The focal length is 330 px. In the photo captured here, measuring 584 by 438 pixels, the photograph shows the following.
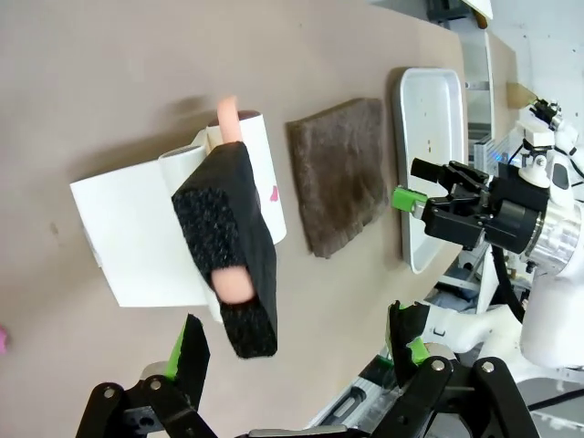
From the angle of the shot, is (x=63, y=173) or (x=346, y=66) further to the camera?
(x=346, y=66)

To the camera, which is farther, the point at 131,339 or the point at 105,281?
the point at 131,339

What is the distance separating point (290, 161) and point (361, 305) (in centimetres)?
27.7

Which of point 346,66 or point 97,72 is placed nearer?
point 97,72

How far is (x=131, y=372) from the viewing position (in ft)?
0.817

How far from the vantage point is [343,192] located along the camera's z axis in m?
0.396

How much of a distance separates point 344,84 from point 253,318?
0.343 metres

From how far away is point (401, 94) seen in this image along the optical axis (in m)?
0.441

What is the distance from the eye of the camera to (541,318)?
0.993 feet

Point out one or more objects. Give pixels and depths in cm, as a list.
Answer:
- handle [234,285]: 12.5 cm

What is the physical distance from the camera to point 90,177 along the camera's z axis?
188mm

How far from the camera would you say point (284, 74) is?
0.310 m

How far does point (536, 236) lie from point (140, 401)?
32.9 centimetres

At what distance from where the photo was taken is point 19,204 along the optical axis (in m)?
0.165

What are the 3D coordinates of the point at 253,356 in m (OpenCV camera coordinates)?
(-0.020, 0.054, 0.141)

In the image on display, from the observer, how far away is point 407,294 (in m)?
0.645

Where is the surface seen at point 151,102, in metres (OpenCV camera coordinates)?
(-0.113, -0.103, 0.223)

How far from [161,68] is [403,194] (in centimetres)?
24.7
